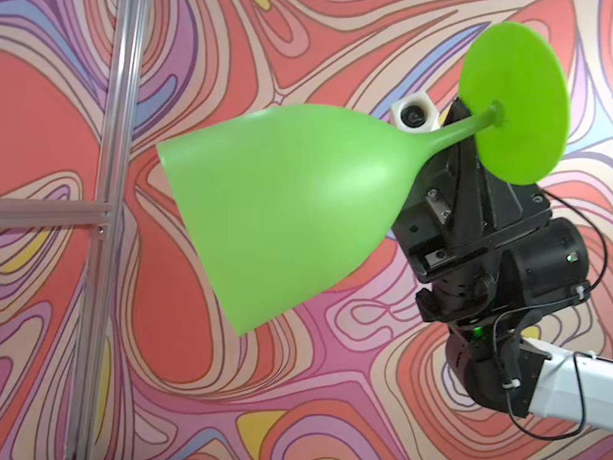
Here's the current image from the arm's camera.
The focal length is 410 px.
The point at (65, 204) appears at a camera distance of 64.1 centimeters.
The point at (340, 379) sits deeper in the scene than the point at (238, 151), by 54.0 centimeters.
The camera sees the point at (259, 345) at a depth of 72.9 centimeters.
